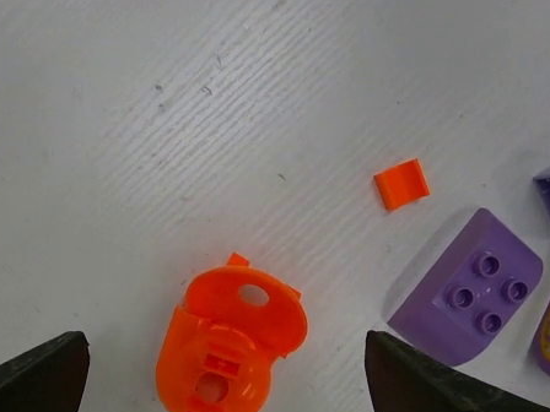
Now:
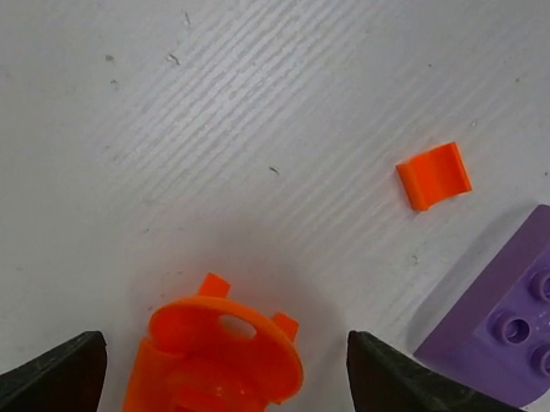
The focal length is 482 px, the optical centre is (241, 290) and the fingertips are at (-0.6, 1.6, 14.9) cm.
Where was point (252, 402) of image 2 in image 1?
[263, 358]
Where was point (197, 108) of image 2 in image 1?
[224, 128]
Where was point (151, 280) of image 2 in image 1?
[184, 260]
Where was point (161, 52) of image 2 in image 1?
[198, 84]
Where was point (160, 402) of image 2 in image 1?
[190, 357]
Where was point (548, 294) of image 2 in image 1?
[486, 271]
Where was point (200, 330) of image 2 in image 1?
[224, 298]
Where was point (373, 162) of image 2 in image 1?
[357, 173]
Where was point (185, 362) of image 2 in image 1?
[211, 324]
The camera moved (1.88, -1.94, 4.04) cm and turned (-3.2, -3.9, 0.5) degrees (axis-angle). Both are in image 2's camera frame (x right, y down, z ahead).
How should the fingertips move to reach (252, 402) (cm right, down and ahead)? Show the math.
Same point in image 1: (263, 358)
Lens distortion: small
Without the rotation = (263, 358) rotated by (3.2, 3.9, -0.5) degrees = (296, 331)
Shift in y = 331 − 402 = -71 px
Pixels from centre = 331 − 290 = 41 px
Depth = (focal length × move down − pixels from centre × move ahead) ÷ shift = (482 × (-1.94) − 41 × 4.04) ÷ (-71) = (-935.08 − 165.64) ÷ (-71) = -1100.72 ÷ (-71) = 15.5 cm
Right of the camera = (x − centre x) × depth ÷ focal length = (252 − 241) × 15.5 ÷ 482 = 0.4 cm
Down from the camera = (y − centre y) × depth ÷ focal length = (402 − 290) × 15.5 ÷ 482 = 3.6 cm
Offset = (right, down, depth) − fingertips = (0.4, 3.6, 15.5) − (-0.6, 1.6, 14.9) = (1.0, 2.0, 0.6) cm
Between the fingers? maybe
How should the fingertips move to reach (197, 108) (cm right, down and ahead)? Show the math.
Same point in image 1: (224, 128)
Lens distortion: small
Without the rotation = (224, 128) rotated by (3.2, 3.9, -0.5) degrees = (255, 97)
Shift in x = 255 − 197 = 58 px
Pixels from centre = 255 − 241 = 14 px
Depth = (focal length × move right − pixels from centre × move ahead) ÷ shift = (482 × 1.88 − 14 × 4.04) ÷ 58 = (906.16 − 56.56) ÷ 58 = 849.6 ÷ 58 = 14.6 cm
Right of the camera = (x − centre x) × depth ÷ focal length = (197 − 241) × 14.6 ÷ 482 = -1.3 cm
Down from the camera = (y − centre y) × depth ÷ focal length = (108 − 290) × 14.6 ÷ 482 = -5.5 cm
Offset = (right, down, depth) − fingertips = (-1.3, -5.5, 14.6) − (-0.6, 1.6, 14.9) = (-0.7, -7.1, -0.3) cm
Between the fingers? no
